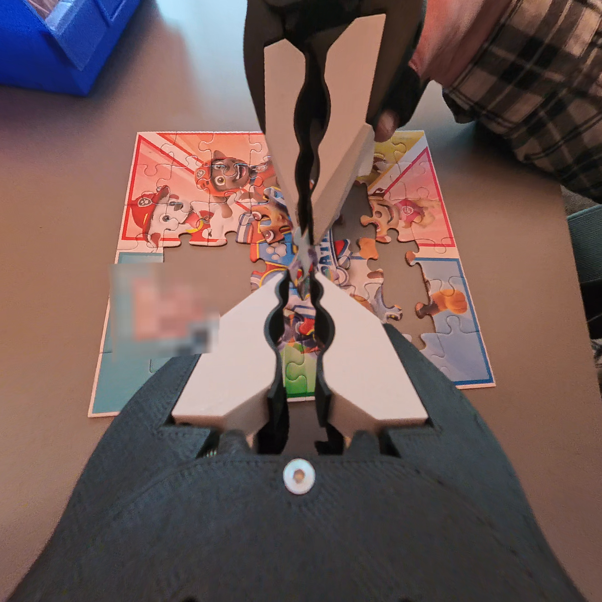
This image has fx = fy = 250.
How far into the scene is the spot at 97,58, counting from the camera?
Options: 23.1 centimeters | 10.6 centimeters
23.1 centimeters

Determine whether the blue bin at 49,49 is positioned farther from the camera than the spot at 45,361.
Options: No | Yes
Yes

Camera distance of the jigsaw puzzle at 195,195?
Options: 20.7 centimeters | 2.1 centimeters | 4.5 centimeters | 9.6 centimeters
20.7 centimeters

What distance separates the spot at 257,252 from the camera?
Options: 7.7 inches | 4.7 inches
7.7 inches

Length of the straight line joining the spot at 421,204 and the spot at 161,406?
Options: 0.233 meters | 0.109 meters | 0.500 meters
0.233 meters

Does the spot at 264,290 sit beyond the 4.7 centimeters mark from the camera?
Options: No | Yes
Yes

